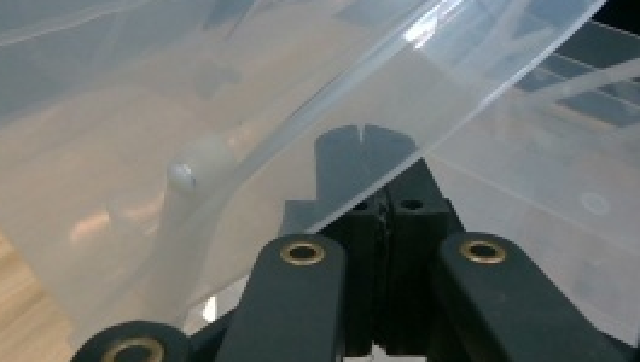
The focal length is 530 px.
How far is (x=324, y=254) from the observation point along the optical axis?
3.08 inches

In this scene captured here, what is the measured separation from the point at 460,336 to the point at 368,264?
1.9cm

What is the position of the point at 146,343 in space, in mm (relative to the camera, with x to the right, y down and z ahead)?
(-21, 19, 62)

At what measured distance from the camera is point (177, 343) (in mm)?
62

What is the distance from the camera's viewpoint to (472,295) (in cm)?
6.9

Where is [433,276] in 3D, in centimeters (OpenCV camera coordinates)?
(1.7, 1.5, 8.0)

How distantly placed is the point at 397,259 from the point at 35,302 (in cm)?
30.8

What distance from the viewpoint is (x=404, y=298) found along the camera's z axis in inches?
3.54

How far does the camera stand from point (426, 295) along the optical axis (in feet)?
0.29

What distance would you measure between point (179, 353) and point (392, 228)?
42 mm

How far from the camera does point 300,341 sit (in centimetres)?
6.0

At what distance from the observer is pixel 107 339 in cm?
6.2

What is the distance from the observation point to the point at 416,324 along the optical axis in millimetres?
91

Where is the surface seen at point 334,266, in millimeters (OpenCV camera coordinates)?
(2, 12, 75)

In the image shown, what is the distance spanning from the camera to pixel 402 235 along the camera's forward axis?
87mm
